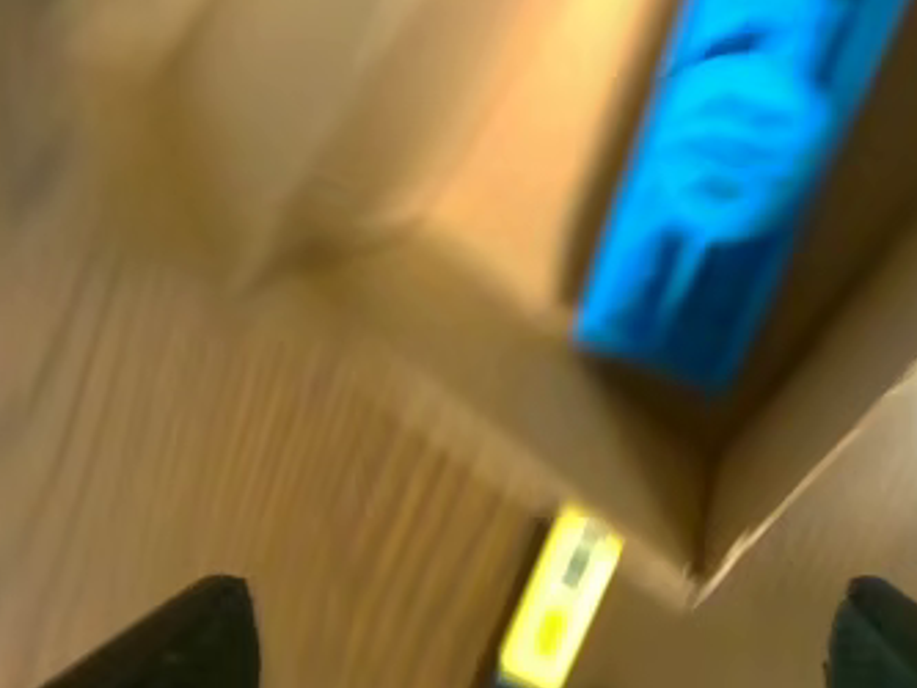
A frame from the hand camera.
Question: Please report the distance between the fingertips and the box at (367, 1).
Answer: It's 17.1 centimetres.

